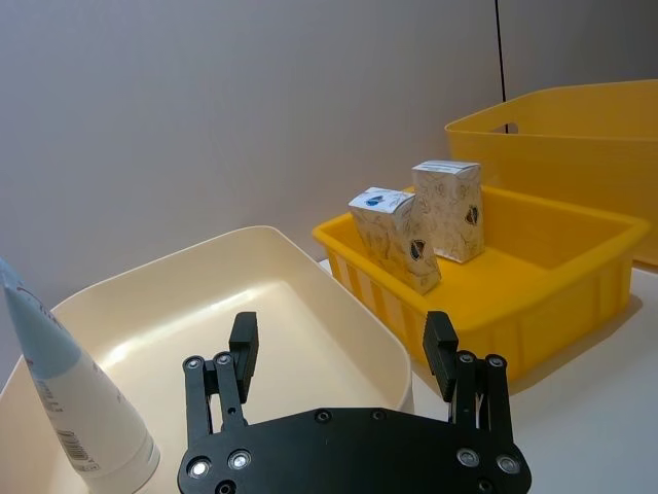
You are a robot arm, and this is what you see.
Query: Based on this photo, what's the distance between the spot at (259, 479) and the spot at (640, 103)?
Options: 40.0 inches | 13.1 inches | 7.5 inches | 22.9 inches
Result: 22.9 inches
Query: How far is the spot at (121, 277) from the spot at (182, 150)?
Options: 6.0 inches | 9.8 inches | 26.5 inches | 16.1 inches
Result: 6.0 inches
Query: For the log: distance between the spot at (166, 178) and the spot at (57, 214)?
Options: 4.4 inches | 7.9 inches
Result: 4.4 inches
